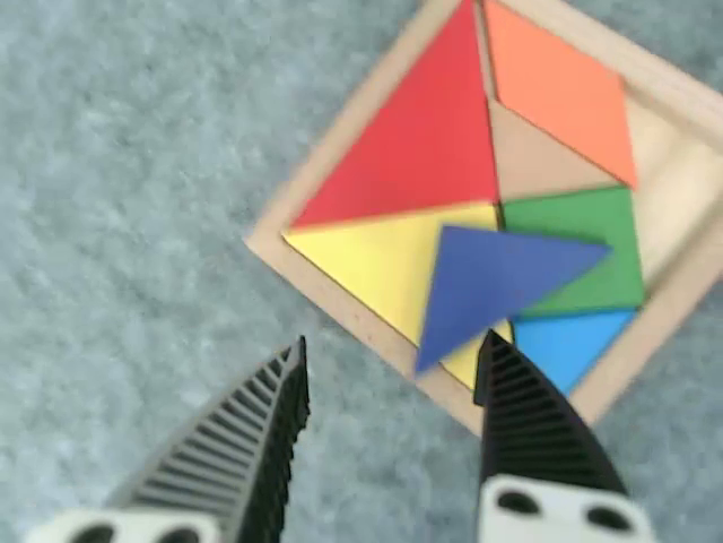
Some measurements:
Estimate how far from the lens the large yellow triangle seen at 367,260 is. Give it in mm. Approx. 166 mm.
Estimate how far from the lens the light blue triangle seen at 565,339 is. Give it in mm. Approx. 153 mm.
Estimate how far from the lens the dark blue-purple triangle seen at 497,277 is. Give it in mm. Approx. 153 mm.
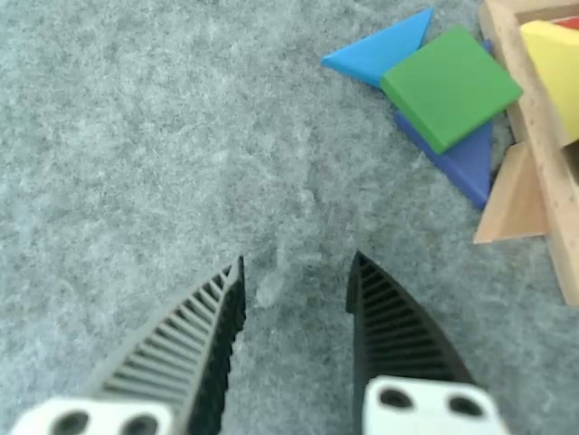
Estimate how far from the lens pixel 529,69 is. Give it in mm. Approx. 153 mm.
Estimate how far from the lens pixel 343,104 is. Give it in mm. Approx. 161 mm.
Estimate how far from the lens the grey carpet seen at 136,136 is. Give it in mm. Approx. 162 mm.
